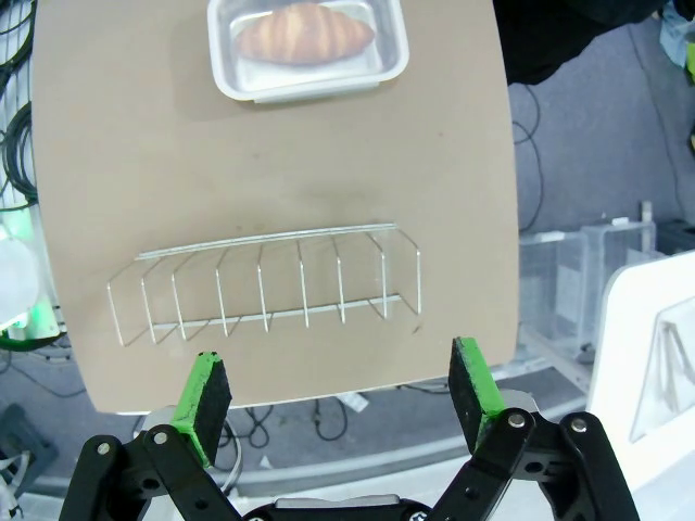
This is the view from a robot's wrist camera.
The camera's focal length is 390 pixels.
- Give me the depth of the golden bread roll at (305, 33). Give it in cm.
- I'd estimate 34.4 centimetres.
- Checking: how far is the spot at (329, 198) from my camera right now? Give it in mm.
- The camera is 432 millimetres from the spot at (329, 198).
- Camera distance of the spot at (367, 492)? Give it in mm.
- Its depth is about 1446 millimetres.
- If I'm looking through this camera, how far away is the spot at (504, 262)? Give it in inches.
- 18.7 inches or so.
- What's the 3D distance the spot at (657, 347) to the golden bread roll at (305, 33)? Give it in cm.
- Roughly 76.0 centimetres in a straight line.
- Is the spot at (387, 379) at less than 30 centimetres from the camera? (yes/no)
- No.
